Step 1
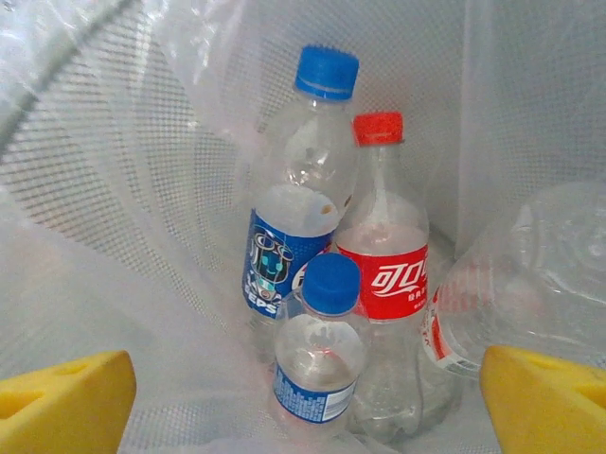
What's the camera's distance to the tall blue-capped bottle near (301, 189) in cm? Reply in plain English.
20.9 centimetres from the camera.

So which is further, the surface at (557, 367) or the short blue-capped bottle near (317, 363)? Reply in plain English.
The short blue-capped bottle near (317, 363) is the more distant one.

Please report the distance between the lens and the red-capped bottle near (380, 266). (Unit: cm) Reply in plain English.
About 23.0 centimetres from the camera.

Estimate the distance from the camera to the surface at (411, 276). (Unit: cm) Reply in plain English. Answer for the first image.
23.6 centimetres, roughly.

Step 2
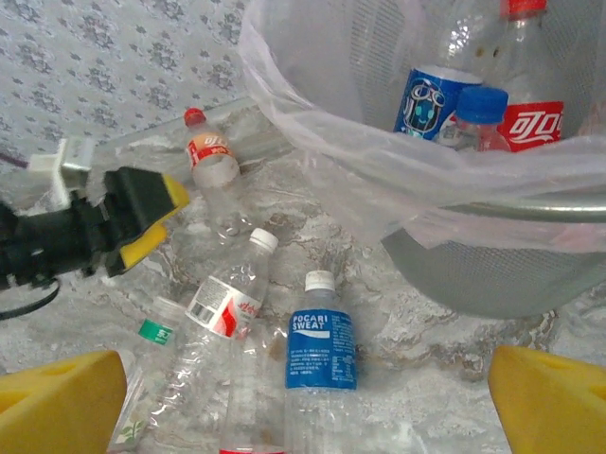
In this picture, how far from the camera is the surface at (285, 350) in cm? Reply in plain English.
39.9 centimetres from the camera.

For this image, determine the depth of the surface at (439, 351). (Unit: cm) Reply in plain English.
About 35.0 centimetres from the camera.

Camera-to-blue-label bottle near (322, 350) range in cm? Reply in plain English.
About 32.8 centimetres from the camera.

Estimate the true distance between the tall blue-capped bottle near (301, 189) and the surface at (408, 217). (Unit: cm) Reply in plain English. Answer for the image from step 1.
Just about 7.5 centimetres.

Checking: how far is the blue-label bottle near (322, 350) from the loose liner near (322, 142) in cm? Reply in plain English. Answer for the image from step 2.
24.3 centimetres or so.

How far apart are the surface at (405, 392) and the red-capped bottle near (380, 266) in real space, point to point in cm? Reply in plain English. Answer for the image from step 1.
Somewhere around 15.7 centimetres.

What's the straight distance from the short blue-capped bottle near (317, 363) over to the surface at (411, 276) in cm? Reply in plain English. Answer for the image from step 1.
About 8.1 centimetres, straight-line.

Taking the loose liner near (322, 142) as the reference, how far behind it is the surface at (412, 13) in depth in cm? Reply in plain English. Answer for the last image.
15.7 centimetres.

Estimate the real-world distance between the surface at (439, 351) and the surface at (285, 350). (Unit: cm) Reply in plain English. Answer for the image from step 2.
I'd say 15.8 centimetres.

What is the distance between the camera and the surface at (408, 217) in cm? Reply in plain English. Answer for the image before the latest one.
It's about 23.7 centimetres away.

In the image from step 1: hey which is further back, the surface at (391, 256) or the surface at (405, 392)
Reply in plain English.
The surface at (405, 392) is the more distant one.

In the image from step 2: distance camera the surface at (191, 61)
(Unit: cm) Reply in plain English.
Approximately 54.8 centimetres.

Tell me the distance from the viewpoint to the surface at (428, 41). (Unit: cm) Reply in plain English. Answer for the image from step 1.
21.1 centimetres, roughly.

